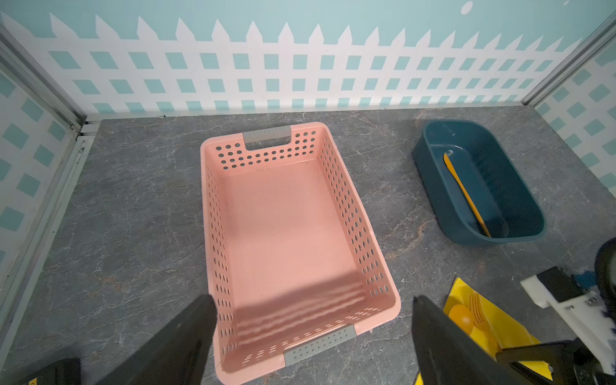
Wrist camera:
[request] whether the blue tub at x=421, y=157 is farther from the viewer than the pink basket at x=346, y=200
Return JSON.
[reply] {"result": true}
